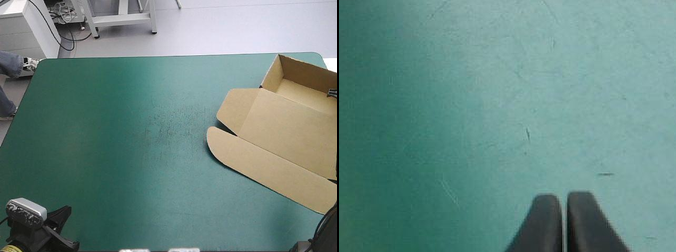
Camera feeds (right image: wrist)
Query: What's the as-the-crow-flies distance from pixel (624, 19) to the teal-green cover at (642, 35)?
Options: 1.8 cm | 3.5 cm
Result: 1.8 cm
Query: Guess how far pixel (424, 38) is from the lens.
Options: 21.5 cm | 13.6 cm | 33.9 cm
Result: 33.9 cm
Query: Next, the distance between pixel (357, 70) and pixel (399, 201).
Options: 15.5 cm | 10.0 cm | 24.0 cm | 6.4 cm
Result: 10.0 cm
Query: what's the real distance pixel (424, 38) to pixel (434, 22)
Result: 1.5 cm
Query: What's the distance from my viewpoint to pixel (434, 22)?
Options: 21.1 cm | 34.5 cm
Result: 34.5 cm
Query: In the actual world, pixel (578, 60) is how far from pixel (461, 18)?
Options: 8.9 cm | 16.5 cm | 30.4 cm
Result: 8.9 cm
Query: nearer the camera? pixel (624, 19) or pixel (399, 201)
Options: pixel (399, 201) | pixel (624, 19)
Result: pixel (399, 201)
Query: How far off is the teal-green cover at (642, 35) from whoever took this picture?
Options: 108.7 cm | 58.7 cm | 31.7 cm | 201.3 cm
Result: 31.7 cm
